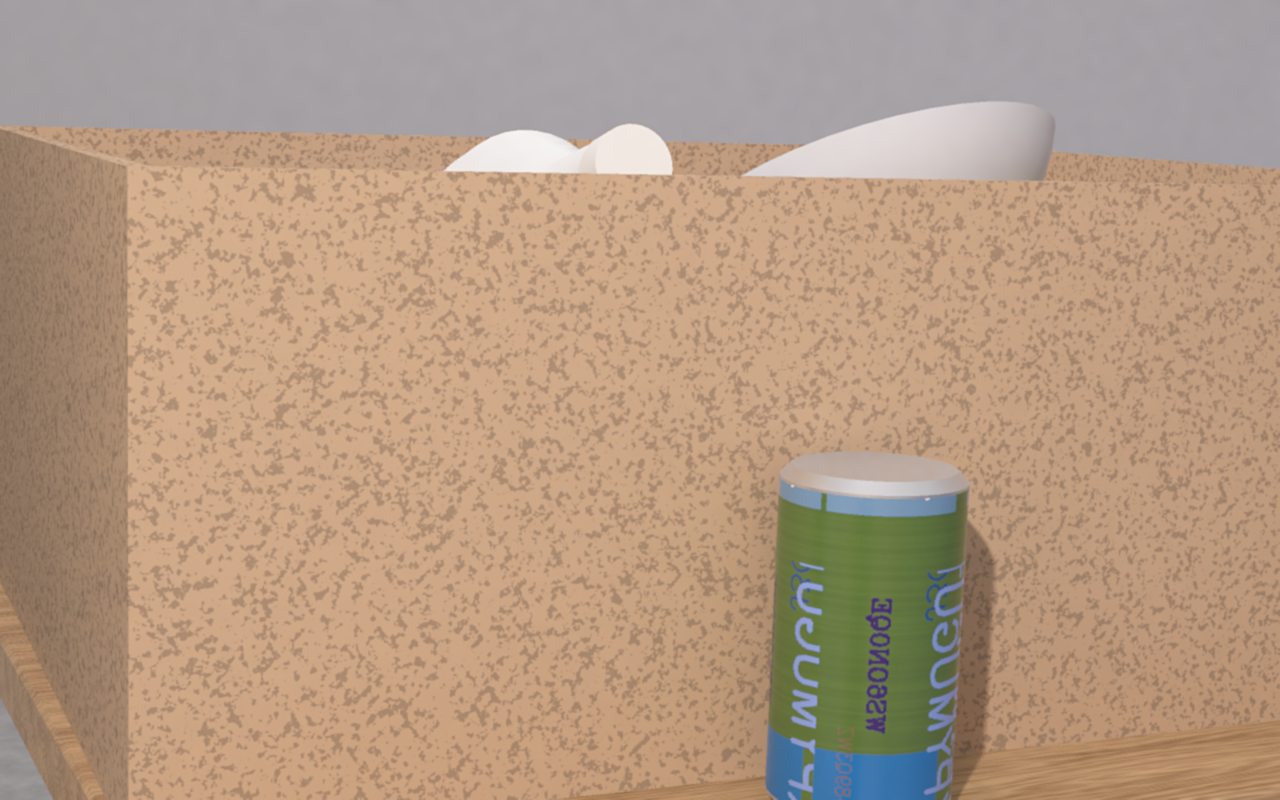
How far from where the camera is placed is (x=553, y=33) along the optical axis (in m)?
3.49

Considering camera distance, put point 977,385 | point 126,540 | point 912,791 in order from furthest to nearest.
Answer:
point 977,385 → point 912,791 → point 126,540

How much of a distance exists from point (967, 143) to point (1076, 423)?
125mm

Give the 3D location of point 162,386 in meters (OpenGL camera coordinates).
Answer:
(-0.151, 0.004, -0.659)

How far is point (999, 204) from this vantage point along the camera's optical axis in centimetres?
77.0

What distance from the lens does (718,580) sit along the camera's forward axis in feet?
2.46

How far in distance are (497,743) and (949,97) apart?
2.77 metres

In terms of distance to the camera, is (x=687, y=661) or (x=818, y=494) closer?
(x=818, y=494)

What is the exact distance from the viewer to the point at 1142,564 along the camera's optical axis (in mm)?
822

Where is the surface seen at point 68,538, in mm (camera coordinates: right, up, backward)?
(-217, -52, -789)

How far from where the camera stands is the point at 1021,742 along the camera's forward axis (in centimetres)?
81.2

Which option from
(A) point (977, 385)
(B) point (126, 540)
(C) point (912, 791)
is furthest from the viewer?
(A) point (977, 385)

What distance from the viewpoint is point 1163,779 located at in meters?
0.78

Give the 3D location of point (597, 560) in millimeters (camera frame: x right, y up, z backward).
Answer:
(-15, -56, -728)

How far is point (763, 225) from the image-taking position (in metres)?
0.73

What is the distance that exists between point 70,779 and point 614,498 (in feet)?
0.74

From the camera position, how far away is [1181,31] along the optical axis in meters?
3.28

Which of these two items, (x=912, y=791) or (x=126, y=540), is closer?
(x=126, y=540)

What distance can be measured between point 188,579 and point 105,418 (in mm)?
67

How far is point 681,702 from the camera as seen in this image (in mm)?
750

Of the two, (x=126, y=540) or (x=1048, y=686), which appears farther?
(x=1048, y=686)

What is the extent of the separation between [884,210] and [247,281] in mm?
233

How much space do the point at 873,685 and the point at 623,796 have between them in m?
0.10
